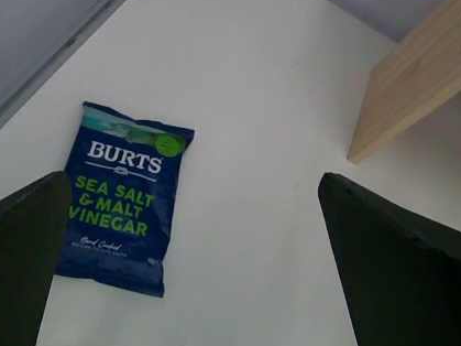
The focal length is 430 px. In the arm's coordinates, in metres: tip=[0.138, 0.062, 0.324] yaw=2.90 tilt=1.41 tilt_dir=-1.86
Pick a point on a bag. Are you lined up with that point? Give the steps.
Bag: at (122, 168)
Spot straight below the gripper: (104, 310)
Offset right in the picture ≈ 0.000 m
Offset up in the picture ≈ 0.138 m
Picture right, in the arm's axes = (cos(yaw), sin(yaw)) = (cos(2.90), sin(2.90)) = (-0.971, 0.239)
Picture up, in the arm's axes = (-sin(yaw), cos(yaw)) = (-0.239, -0.971)
Move = offset right * picture right + offset up * picture up = 0.000 * (-0.971, 0.239) + 0.138 * (-0.239, -0.971) = (-0.033, -0.134) m
New position = tip + move = (0.138, 0.062) + (-0.033, -0.134) = (0.105, -0.072) m
Length of the move = sqrt((-0.033)^2 + (-0.134)^2) = 0.138 m
Lined up (within 0.02 m)? 0.138 >= 0.02, so no
